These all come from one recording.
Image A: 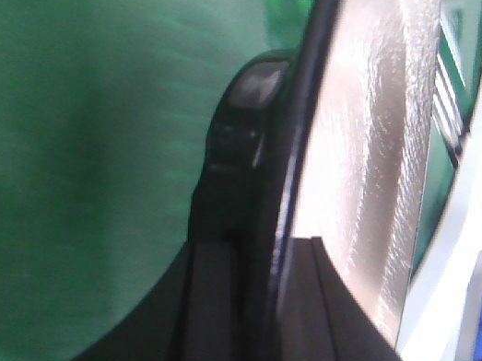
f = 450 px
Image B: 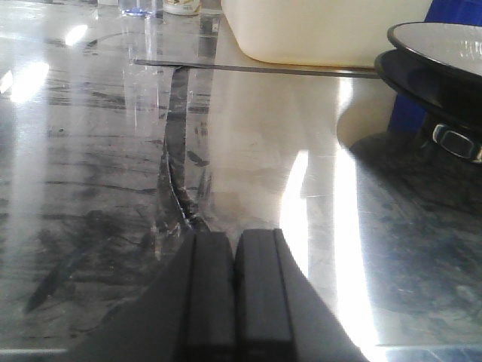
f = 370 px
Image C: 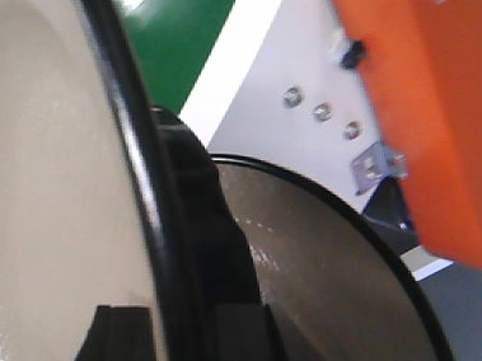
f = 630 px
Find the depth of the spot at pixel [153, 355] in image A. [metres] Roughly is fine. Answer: Its depth is about 0.07 m.
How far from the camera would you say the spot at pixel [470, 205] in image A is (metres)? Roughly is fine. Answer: Approximately 0.73 m.
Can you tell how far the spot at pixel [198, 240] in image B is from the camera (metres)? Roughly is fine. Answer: That's 0.09 m.
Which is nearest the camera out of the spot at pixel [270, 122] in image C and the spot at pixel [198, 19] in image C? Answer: That's the spot at pixel [270, 122] in image C.
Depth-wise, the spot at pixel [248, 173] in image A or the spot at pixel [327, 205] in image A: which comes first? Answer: The spot at pixel [248, 173] in image A sits closer.
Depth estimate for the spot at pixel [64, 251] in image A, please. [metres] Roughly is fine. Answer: It's about 0.22 m away.
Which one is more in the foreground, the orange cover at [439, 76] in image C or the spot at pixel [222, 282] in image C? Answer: The nearer one is the spot at pixel [222, 282] in image C.
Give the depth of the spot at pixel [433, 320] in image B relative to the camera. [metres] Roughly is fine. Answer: I'd say 0.17 m.
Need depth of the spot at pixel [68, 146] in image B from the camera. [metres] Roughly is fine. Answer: Approximately 0.26 m.
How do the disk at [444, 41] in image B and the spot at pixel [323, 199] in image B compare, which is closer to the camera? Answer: It's the spot at pixel [323, 199] in image B.
